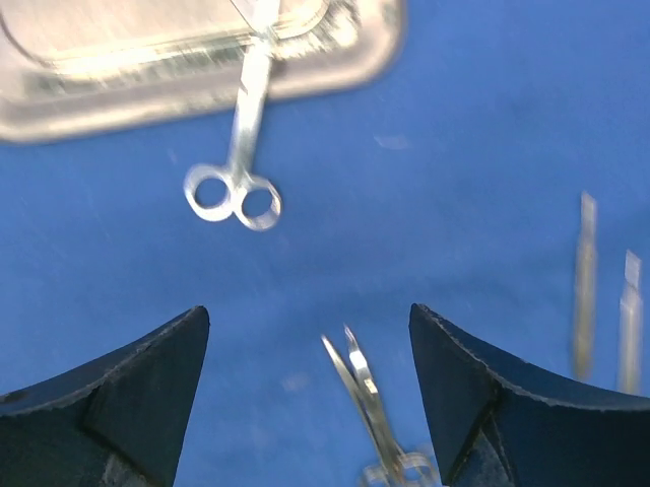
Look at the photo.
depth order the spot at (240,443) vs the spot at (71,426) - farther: The spot at (240,443).
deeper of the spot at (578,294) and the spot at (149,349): The spot at (578,294).
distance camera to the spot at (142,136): 0.22 metres.
